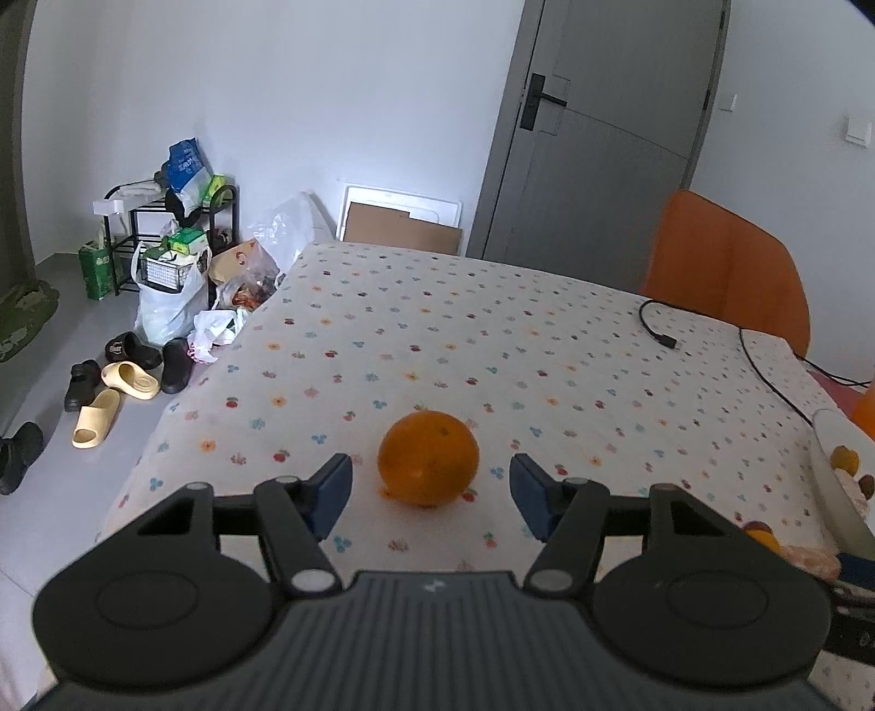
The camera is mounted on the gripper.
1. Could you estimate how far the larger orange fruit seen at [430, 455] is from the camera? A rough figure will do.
16 cm
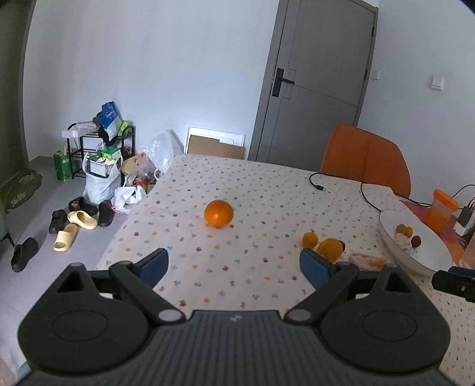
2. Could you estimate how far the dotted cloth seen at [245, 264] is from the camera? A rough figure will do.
27 cm
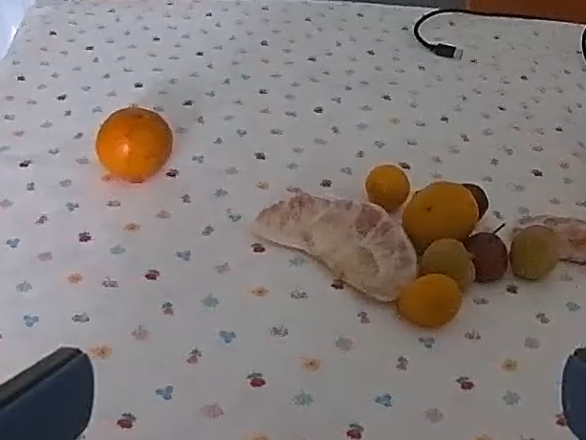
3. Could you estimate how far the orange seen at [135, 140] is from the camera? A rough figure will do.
38 cm
